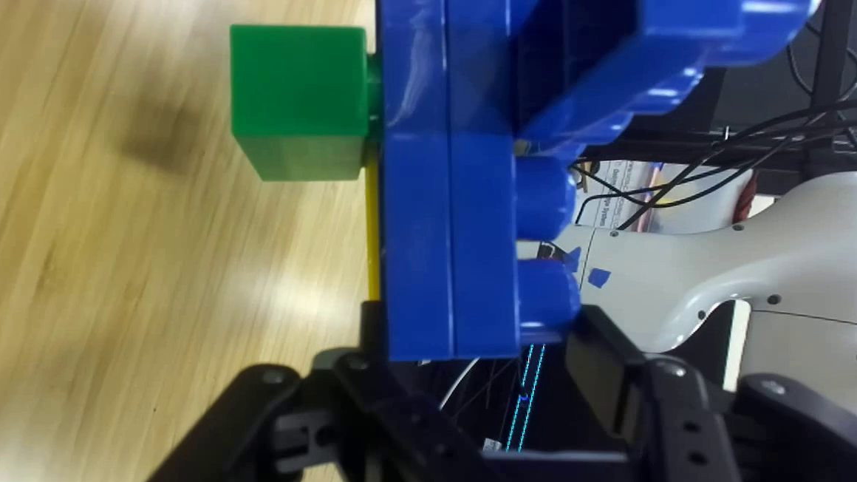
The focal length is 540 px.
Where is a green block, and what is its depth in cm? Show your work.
Location: (297, 63)
Opposite edges: (232, 103), (369, 103)
Size in the image = 369 − 232 = 137 px
True size ≈ 3.3 cm
Distance = focal length × true size / size in the image = 540 × 3.3 / 137 = 13.0 cm
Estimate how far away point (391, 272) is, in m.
0.138
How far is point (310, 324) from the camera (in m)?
0.298
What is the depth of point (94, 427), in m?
0.180
